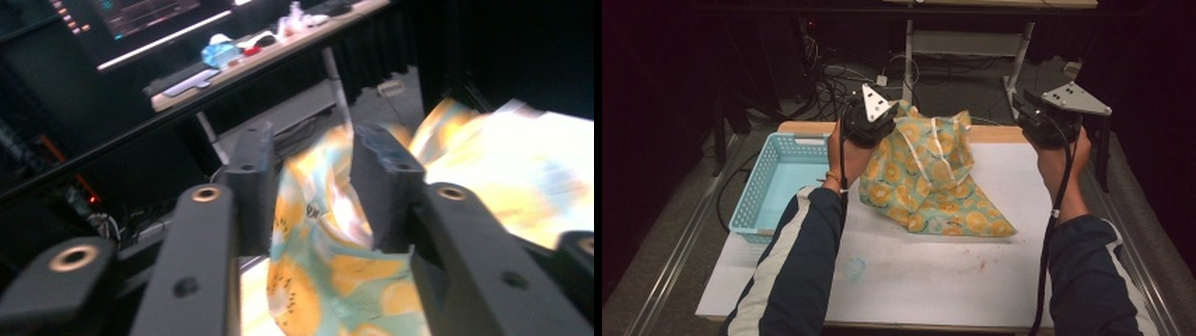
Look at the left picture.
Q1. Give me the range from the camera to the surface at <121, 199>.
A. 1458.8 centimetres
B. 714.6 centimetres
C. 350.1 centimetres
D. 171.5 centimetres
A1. D

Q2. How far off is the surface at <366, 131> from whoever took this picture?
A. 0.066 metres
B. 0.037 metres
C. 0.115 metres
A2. C

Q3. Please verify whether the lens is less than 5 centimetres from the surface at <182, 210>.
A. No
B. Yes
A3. A

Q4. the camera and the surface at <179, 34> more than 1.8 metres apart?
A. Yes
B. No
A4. B

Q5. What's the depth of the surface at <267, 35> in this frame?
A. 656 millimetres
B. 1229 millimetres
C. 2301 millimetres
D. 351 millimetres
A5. B

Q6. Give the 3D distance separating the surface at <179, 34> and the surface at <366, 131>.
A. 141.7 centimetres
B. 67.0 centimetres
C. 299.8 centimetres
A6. A

